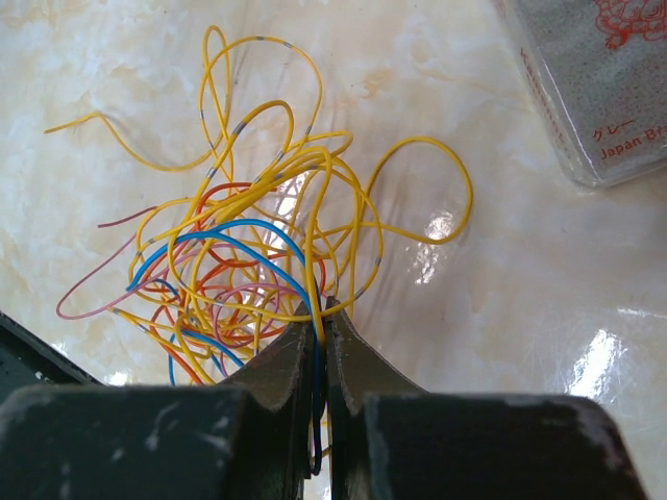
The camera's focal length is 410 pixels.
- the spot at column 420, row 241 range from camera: 17.5 cm
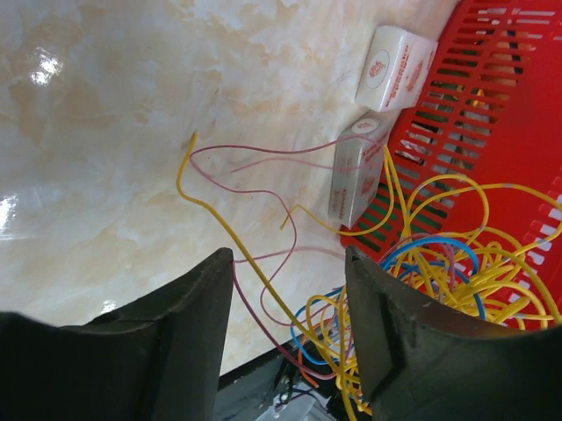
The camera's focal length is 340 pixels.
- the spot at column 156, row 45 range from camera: 14.5 cm
